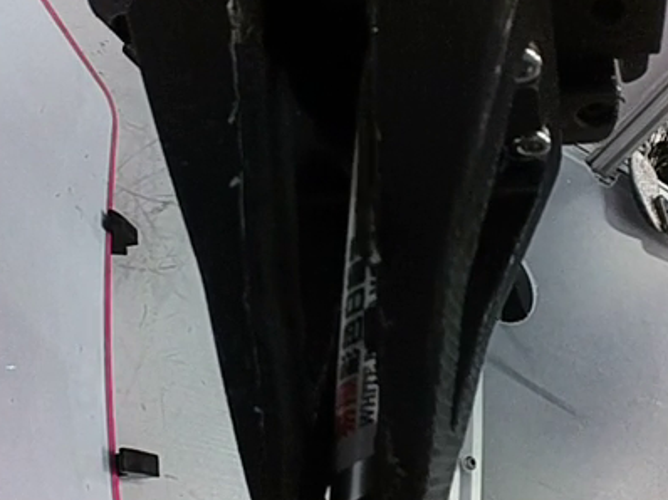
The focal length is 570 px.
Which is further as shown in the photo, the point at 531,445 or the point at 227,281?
the point at 531,445

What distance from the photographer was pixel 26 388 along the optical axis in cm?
22.9

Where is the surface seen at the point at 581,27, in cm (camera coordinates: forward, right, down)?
(8.8, 4.3, -3.9)

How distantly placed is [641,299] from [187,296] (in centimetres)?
51.2

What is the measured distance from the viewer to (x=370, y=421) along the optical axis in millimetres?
71

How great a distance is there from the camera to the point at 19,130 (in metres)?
0.279

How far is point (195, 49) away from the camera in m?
0.071

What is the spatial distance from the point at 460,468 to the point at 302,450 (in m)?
0.348

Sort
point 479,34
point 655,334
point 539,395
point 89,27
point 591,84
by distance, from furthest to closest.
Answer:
point 655,334, point 89,27, point 539,395, point 591,84, point 479,34

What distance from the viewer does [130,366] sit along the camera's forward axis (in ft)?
1.123

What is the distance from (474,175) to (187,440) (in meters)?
0.318

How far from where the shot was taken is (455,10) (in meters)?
0.058

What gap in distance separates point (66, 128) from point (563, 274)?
1.571ft

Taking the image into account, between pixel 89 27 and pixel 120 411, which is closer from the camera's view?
pixel 120 411

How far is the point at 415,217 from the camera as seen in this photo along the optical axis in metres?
0.060

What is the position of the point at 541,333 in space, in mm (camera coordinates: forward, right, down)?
(499, 190, 77)

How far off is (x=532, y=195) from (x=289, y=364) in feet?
0.168

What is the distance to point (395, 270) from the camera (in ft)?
0.204

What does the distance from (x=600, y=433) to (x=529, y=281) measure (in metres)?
0.161

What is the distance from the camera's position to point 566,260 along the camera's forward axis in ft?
1.893

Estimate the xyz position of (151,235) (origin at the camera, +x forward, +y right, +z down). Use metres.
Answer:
(0.402, -0.133, -0.010)

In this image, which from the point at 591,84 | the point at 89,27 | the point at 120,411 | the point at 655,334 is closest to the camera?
the point at 591,84

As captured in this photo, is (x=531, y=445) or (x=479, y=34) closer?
(x=479, y=34)
